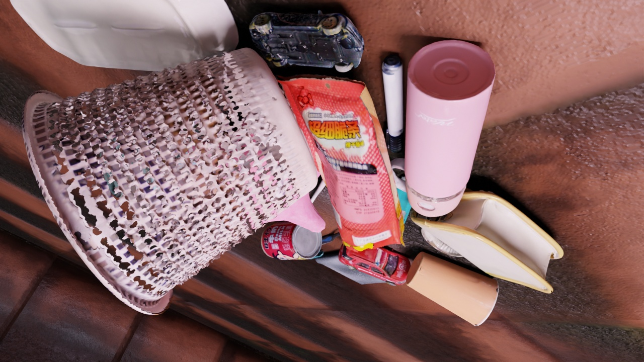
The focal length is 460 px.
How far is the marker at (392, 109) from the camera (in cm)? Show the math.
Edge pixels: (392, 54), (395, 153)
Actual size across the line of sight ≈ 9.6 cm
Apparent size = sqrt((395 - 392)^2 + (153 - 54)^2) = 99 px
Distance from the camera = focal length * actual size / apparent size = 460 * 9.6 / 99 = 44.6 cm
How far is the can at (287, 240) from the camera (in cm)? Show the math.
Edge pixels: (261, 236), (320, 250)
Actual size across the line of sight ≈ 10.5 cm
Apparent size = sqrt((320 - 261)^2 + (250 - 236)^2) = 61 px
Distance from the camera = focal length * actual size / apparent size = 460 * 10.5 / 61 = 79.2 cm
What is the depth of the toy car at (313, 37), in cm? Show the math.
Edge pixels: (250, 35), (364, 44)
Actual size across the line of sight ≈ 9.7 cm
Apparent size = sqrt((364 - 250)^2 + (44 - 35)^2) = 114 px
Distance from the camera = focal length * actual size / apparent size = 460 * 9.7 / 114 = 39.1 cm
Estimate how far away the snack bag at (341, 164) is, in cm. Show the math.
Edge pixels: (318, 77), (386, 246)
Actual size across the line of sight ≈ 19.1 cm
Apparent size = sqrt((386 - 318)^2 + (246 - 77)^2) = 182 px
Distance from the camera = focal length * actual size / apparent size = 460 * 19.1 / 182 = 48.3 cm
